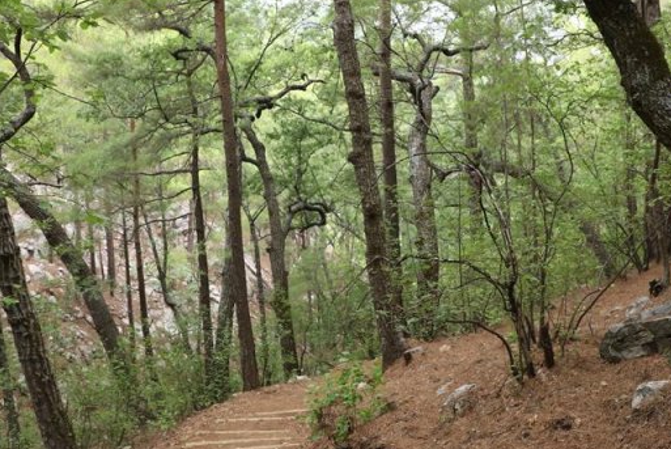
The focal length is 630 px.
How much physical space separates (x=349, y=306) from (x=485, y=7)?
20.4ft

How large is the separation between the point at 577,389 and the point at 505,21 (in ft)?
22.1

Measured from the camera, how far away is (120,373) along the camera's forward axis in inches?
378

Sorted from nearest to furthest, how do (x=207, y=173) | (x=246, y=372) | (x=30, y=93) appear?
(x=30, y=93), (x=246, y=372), (x=207, y=173)

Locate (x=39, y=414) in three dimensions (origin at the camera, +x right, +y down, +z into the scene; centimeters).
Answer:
(-316, 201, 698)

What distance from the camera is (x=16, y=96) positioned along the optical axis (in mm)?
9698

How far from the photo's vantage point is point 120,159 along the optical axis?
1213 centimetres

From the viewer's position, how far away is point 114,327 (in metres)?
10.8

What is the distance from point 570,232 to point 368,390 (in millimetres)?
2589

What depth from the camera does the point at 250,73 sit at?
12.5 metres

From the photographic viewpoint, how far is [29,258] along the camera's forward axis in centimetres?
2100

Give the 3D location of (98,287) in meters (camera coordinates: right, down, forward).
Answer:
(-3.72, 0.97, 10.10)

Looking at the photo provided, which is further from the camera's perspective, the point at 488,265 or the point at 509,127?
the point at 509,127

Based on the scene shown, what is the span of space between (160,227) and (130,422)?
64.1ft

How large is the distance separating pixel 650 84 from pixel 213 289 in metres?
27.8

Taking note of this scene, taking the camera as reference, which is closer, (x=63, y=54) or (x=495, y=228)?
(x=495, y=228)

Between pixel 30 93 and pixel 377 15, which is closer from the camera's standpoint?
pixel 30 93

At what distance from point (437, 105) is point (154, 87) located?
1140 centimetres

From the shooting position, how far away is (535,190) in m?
5.46

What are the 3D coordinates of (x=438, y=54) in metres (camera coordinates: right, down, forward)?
(1.95, -3.20, 11.54)

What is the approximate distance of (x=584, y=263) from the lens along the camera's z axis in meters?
7.09

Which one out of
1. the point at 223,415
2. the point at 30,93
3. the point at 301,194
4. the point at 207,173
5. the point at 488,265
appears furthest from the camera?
the point at 207,173

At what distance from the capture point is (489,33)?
30.3 feet
